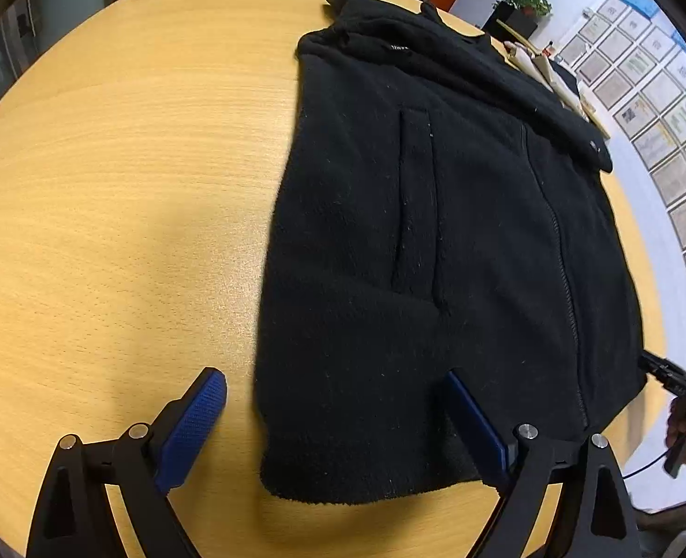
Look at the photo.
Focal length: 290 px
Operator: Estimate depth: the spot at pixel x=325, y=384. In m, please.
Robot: 0.123 meters
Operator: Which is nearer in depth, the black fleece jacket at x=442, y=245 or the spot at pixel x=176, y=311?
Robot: the spot at pixel x=176, y=311
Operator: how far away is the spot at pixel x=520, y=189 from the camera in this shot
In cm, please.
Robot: 21.1 centimeters
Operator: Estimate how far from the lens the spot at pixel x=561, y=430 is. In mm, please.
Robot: 150 millimeters
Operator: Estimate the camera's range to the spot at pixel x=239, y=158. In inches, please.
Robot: 6.3 inches
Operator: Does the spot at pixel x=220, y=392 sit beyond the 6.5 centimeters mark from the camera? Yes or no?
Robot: yes
